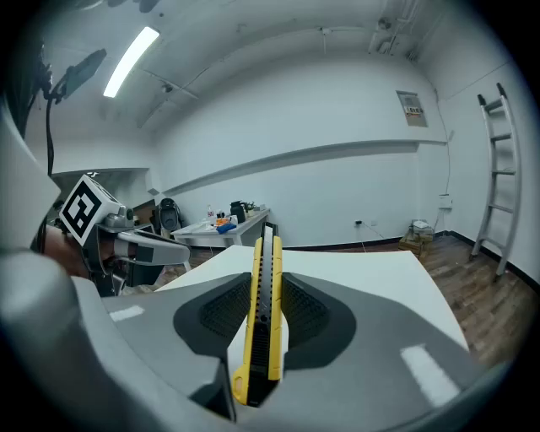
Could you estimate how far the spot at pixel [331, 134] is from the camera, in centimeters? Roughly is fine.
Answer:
132 centimeters
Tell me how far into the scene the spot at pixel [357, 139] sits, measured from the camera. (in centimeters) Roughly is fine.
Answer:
122 centimeters
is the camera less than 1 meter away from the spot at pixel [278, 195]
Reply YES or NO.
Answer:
NO
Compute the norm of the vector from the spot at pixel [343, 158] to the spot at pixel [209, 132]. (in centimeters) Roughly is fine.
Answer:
218 centimeters
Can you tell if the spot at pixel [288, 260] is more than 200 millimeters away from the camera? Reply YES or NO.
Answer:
YES
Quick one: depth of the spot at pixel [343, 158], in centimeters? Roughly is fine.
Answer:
142 centimeters
